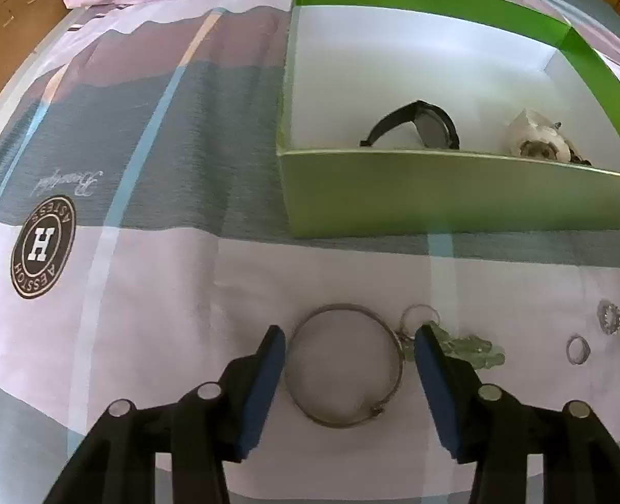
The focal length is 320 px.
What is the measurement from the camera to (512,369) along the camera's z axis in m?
0.138

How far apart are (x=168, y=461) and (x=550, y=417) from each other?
16.9 cm

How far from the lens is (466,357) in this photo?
138mm

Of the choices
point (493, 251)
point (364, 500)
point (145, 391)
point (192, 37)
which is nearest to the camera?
point (364, 500)

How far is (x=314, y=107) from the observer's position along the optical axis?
20.7 cm

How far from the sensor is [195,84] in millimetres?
222

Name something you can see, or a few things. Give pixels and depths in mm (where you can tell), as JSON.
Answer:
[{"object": "black wristwatch", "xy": [421, 123], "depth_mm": 175}, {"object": "pink-and-grey striped bedsheet", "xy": [153, 183], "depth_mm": 188}, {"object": "thin silver metal bangle", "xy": [347, 367]}]

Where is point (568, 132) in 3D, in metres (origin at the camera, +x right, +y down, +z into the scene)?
(0.233, -0.113, 0.202)

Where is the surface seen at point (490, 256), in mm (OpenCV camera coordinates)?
(105, 3, 164)

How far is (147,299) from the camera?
0.522 ft

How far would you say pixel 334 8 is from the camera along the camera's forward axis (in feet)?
0.689

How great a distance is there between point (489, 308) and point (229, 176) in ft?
0.562

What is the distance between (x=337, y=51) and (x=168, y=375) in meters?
0.270

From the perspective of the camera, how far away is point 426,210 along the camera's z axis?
0.144m

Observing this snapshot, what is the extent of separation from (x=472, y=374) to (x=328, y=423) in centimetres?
8.1

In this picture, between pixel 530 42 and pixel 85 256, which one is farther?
pixel 530 42

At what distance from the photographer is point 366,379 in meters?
0.143
